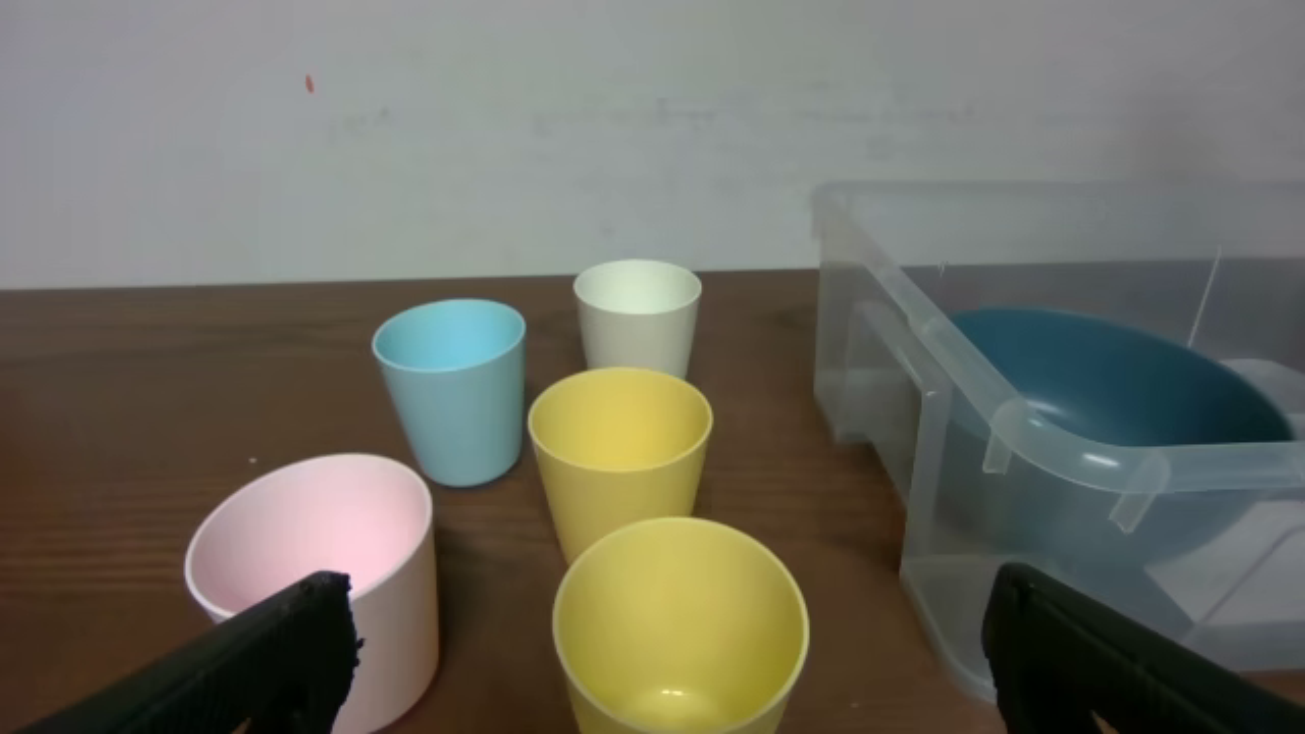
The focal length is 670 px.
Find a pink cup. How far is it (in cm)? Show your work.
Location: (337, 512)
Opposite edges: (249, 485), (437, 660)
Size in the image = √((437 − 249)² + (660 − 485)²) = 257 px
Physical size ≈ 9.5 cm
Distance from the camera = focal length × physical size ÷ size in the image = 670 × 9.5 ÷ 257 = 24.8 cm
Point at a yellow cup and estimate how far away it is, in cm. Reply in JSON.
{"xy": [618, 421], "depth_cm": 31.8}
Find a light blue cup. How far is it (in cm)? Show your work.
Location: (445, 347)
Opposite edges: (449, 300), (449, 484)
Size in the image = 484 − 300 = 184 px
Physical size ≈ 9.9 cm
Distance from the camera = focal length × physical size ÷ size in the image = 670 × 9.9 ÷ 184 = 36.0 cm
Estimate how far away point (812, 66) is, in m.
0.525
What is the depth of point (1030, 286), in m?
0.427
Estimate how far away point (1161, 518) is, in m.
0.196
